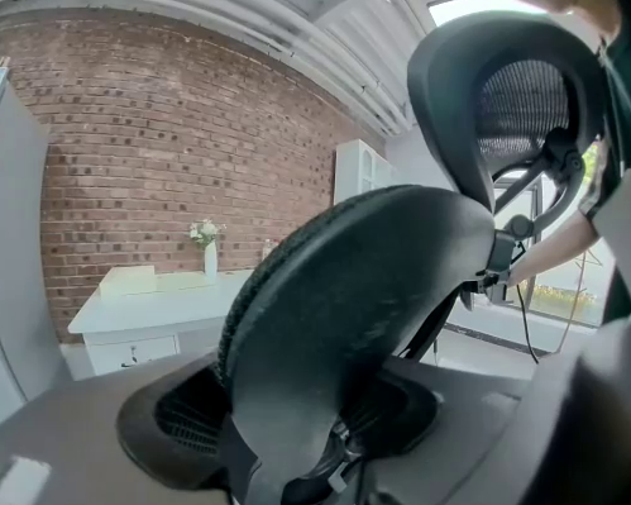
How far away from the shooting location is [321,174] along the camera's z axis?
5.875 ft

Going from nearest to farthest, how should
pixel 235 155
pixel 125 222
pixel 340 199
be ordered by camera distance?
1. pixel 125 222
2. pixel 235 155
3. pixel 340 199

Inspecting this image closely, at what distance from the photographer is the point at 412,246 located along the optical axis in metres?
0.066

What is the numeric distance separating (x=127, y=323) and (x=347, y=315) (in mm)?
717

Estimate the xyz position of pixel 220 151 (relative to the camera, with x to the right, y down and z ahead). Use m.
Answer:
(-0.605, -0.678, 1.075)

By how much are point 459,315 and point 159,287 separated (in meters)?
3.172

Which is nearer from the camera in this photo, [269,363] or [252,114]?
[269,363]

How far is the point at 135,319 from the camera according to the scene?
0.440 m

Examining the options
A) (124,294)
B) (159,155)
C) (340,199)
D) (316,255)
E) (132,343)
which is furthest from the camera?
(340,199)

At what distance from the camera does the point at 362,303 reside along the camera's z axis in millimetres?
64

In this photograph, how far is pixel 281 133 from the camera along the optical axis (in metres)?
1.398

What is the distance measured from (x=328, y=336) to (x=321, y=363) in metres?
0.012

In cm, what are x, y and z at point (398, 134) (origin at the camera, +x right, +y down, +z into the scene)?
(129.1, -174.6, 256.3)

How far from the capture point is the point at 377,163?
1.964 metres

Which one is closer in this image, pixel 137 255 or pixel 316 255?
pixel 316 255

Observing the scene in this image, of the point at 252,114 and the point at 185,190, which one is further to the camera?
the point at 252,114

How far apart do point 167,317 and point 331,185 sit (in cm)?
180.5

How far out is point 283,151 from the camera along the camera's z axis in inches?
56.62

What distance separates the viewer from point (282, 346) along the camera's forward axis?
57 millimetres

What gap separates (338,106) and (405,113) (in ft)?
3.808

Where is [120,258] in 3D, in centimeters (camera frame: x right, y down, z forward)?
(-105.4, 3.1, 72.6)

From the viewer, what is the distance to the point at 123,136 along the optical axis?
633 mm

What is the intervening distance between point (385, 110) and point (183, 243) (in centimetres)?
257.3
